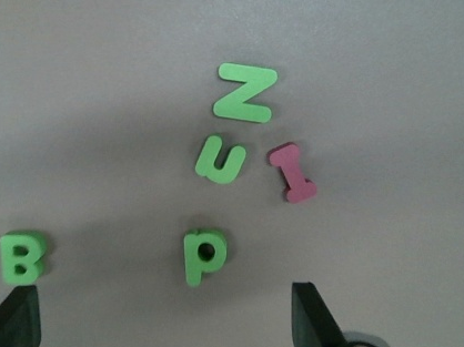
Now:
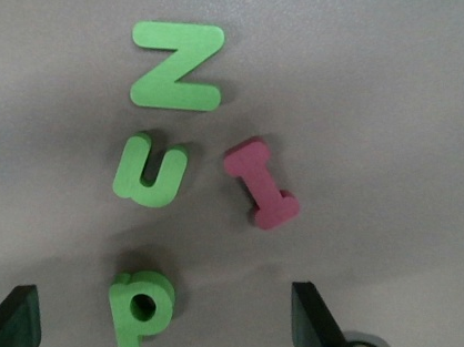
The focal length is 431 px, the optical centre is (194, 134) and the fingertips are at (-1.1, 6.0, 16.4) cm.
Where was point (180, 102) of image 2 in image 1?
[245, 115]
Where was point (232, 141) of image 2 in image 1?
[276, 143]
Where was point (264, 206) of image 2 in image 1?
[294, 188]
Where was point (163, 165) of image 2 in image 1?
[230, 156]
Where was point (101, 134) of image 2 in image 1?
[189, 133]
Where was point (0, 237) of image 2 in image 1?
[112, 199]
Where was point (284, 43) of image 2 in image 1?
[314, 83]
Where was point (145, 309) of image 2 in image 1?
[206, 255]
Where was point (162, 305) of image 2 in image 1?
[220, 251]
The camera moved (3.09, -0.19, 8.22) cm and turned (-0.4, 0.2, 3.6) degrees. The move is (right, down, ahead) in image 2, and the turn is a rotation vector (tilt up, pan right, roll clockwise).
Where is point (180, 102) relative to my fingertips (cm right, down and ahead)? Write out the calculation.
In image 1: (245, 115)
Lens distortion: small
Corrected for the turn = (245, 115) rotated by (0.4, -0.2, -3.6) degrees = (242, 109)
Disparity in x = 242 - 180 = 62 px
Pixels from centre = 242 - 194 = 48 px
Depth = (focal length * move right - pixels from centre * move ahead) / disparity = (431 * 3.09 - 48 * 8.22) / 62 = (1331.79 - 394.56) / 62 = 937.23 / 62 = 15.1 cm
Right of the camera = (x - centre x) * depth / focal length = (180 - 194) * 15.1 / 431 = -0.5 cm
Down from the camera = (y - centre y) * depth / focal length = (102 - 134) * 15.1 / 431 = -1.1 cm
From the fingertips = (right, down, depth) - fingertips = (-0.5, -1.1, 15.1) - (-1.1, 6.0, 16.4) = (0.6, -7.1, -1.3) cm
Between the fingers? no
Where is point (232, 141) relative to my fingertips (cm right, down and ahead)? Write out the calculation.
In image 1: (276, 143)
Lens distortion: small
Corrected for the turn = (276, 143) rotated by (0.4, -0.2, -3.6) degrees = (275, 135)
Disparity in x = 275 - 232 = 43 px
Pixels from centre = 275 - 194 = 81 px
Depth = (focal length * move right - pixels from centre * move ahead) / disparity = (431 * 3.09 - 81 * 8.22) / 43 = (1331.79 - 665.82) / 43 = 665.97 / 43 = 15.5 cm
Right of the camera = (x - centre x) * depth / focal length = (232 - 194) * 15.5 / 431 = 1.4 cm
Down from the camera = (y - centre y) * depth / focal length = (141 - 134) * 15.5 / 431 = 0.3 cm
From the fingertips = (right, down, depth) - fingertips = (1.4, 0.3, 15.5) - (-1.1, 6.0, 16.4) = (2.5, -5.7, -0.9) cm
Between the fingers? no
